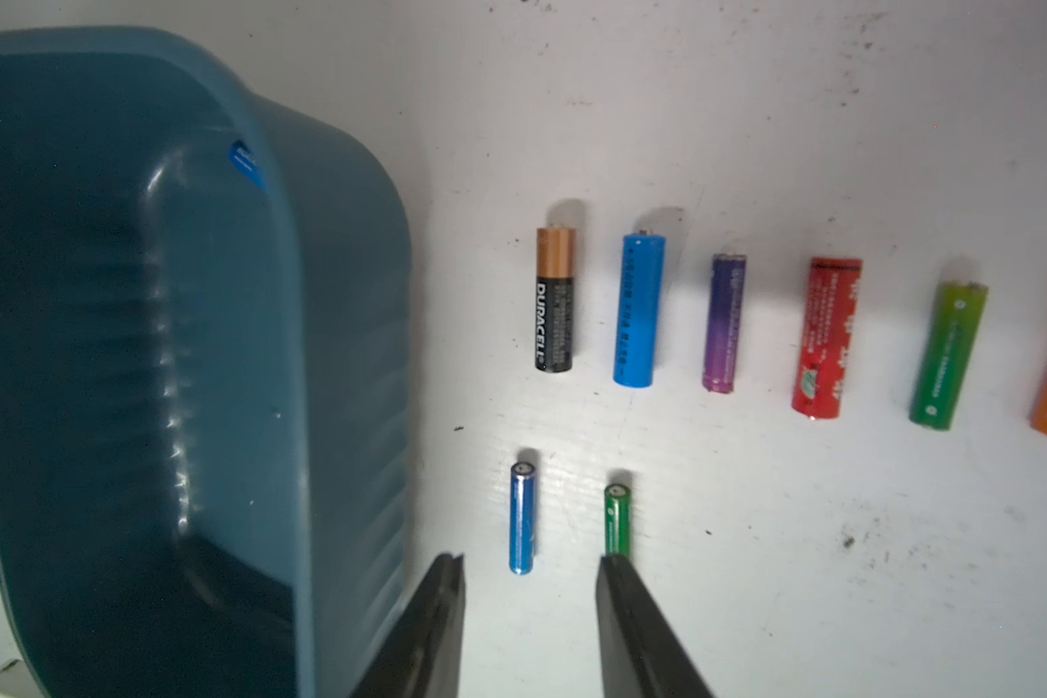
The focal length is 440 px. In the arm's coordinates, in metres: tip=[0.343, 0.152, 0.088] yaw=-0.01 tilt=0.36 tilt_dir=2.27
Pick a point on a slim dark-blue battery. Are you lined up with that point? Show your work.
Slim dark-blue battery: pixel (520, 472)
Where the gripper would land: (570, 425)
Error right in the image ≈ -0.019 m
Error up in the image ≈ -0.018 m
Image right, in the arm's axes = (cos(yaw), sin(yaw)) = (cos(-0.01), sin(-0.01)) = (1.000, -0.010)
Image up, in the arm's axes = (-sin(yaw), cos(yaw)) = (0.010, 1.000)
Move = error right × image right + error up × image up = -0.019 × (1.000, -0.010) + (-0.018) × (0.010, 1.000) = (-0.019, -0.018) m
New position = tip + move = (0.343, 0.152) + (-0.019, -0.018) = (0.324, 0.134) m
Distance to move = √((-0.019)² + (-0.018)²) = 0.026 m
Lined up (within 0.02 m)? 0.026 ≥ 0.02, so no
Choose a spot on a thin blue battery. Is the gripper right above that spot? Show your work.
Thin blue battery: pixel (644, 248)
Where the gripper would land: (570, 425)
Error right in the image ≈ 0.023 m
Error up in the image ≈ 0.064 m
Image right, in the arm's axes = (cos(yaw), sin(yaw)) = (cos(-0.01), sin(-0.01)) = (1.000, -0.010)
Image up, in the arm's axes = (-sin(yaw), cos(yaw)) = (0.010, 1.000)
Move = error right × image right + error up × image up = 0.023 × (1.000, -0.010) + 0.064 × (0.010, 1.000) = (0.024, 0.064) m
New position = tip + move = (0.343, 0.152) + (0.024, 0.064) = (0.367, 0.216) m
Distance to move = √(0.024² + 0.064²) = 0.068 m
Lined up (within 0.02 m)? 0.068 ≥ 0.02, so no
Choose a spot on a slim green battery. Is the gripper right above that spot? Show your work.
Slim green battery: pixel (960, 297)
Where the gripper would land: (570, 425)
Error right in the image ≈ 0.113 m
Error up in the image ≈ 0.052 m
Image right, in the arm's axes = (cos(yaw), sin(yaw)) = (cos(-0.01), sin(-0.01)) = (1.000, -0.010)
Image up, in the arm's axes = (-sin(yaw), cos(yaw)) = (0.010, 1.000)
Move = error right × image right + error up × image up = 0.113 × (1.000, -0.010) + 0.052 × (0.010, 1.000) = (0.114, 0.051) m
New position = tip + move = (0.343, 0.152) + (0.114, 0.051) = (0.457, 0.203) m
Distance to move = √(0.114² + 0.051²) = 0.125 m
Lined up (within 0.02 m)? 0.125 ≥ 0.02, so no
